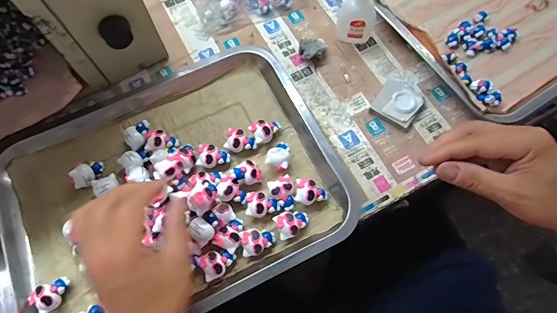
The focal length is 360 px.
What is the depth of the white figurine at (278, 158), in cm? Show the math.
Endpoints: (279, 142), (279, 171)
Physical size ≈ 3.2 cm
Size in the image = 171 − 142 = 29 px
Depth = focal length × physical size / size in the image = 360 × 3.2 / 29 = 39.7 cm
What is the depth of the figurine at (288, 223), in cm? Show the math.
Endpoints: (277, 228), (307, 216)
Physical size ≈ 3.3 cm
Size in the image = √((307 − 277)² + (228 − 216)²) = 32 px
Depth = focal length × physical size / size in the image = 360 × 3.3 / 32 = 37.1 cm
